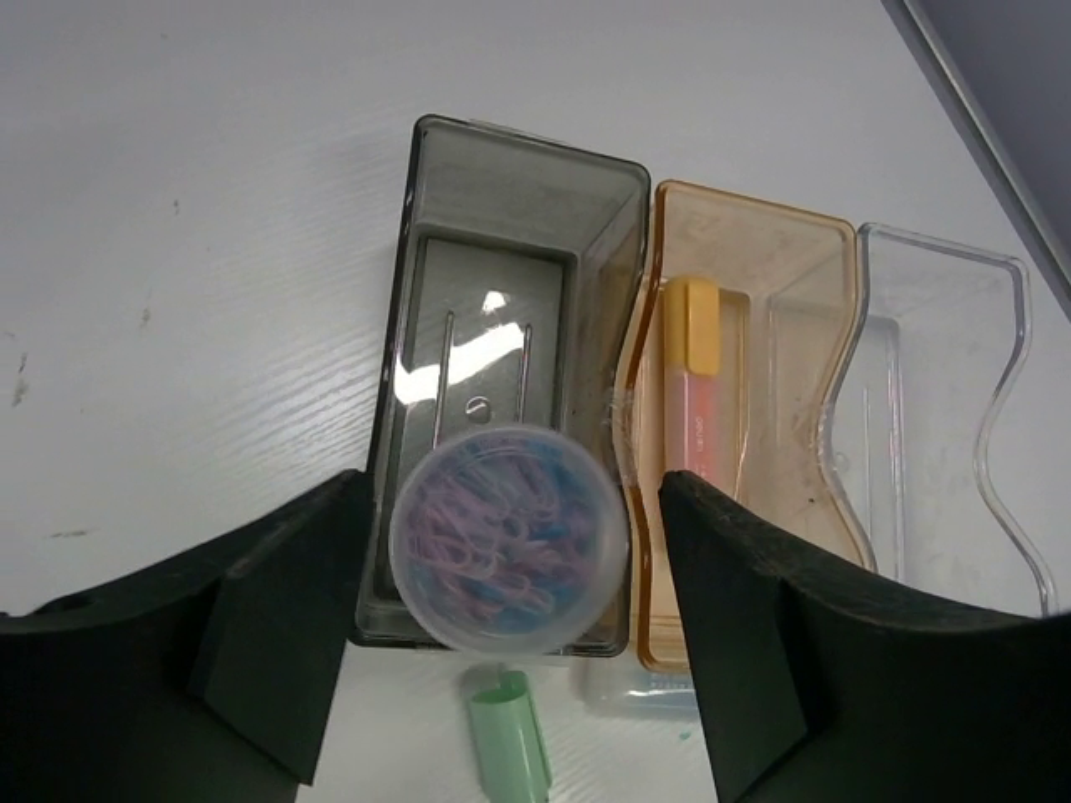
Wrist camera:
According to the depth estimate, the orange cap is 261 millimetres from the camera.
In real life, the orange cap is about 39 millimetres long.
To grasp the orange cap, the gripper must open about 22 millimetres.
